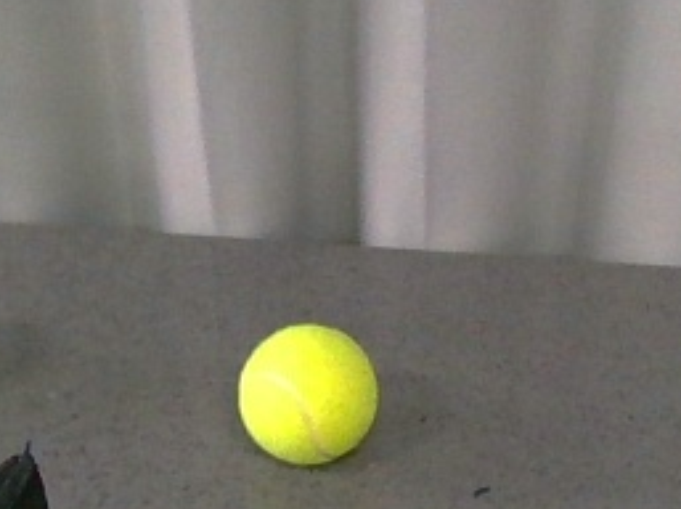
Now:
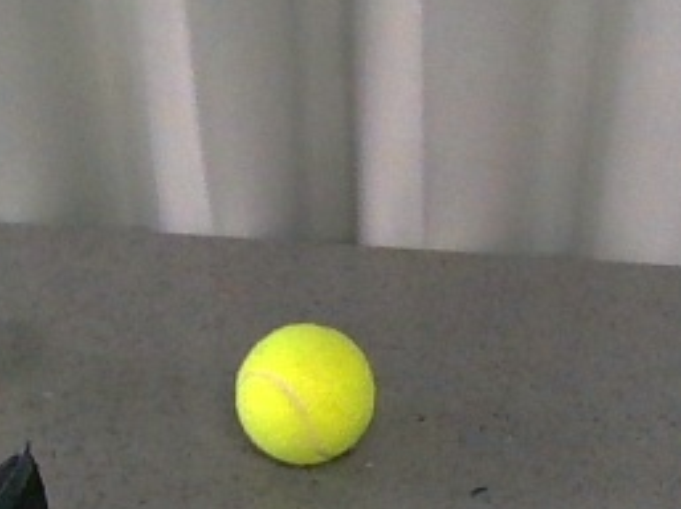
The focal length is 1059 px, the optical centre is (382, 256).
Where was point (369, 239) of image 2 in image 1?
[372, 240]
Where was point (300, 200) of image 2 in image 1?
[302, 200]
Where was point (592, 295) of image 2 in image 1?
[594, 296]
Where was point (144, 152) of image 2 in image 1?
[146, 152]
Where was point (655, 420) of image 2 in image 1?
[657, 421]
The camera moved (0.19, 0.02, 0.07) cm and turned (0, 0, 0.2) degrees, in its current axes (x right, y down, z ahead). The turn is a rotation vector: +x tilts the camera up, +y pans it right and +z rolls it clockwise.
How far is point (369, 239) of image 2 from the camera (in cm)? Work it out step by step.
Match in image 1: (372, 240)
Lens distortion: small
Without the rotation = (372, 240) rotated by (0, 0, -0.2) degrees = (372, 240)
Disparity in x = 372 - 369 = 3 px, too small to triangulate
Estimated depth ≈ 73.2 cm
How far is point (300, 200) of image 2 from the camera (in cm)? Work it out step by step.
Match in image 1: (302, 200)
Lens distortion: small
Without the rotation = (302, 200) rotated by (0, 0, -0.2) degrees = (302, 200)
Disparity in x = 302 - 300 = 2 px, too small to triangulate
Estimated depth ≈ 74.3 cm
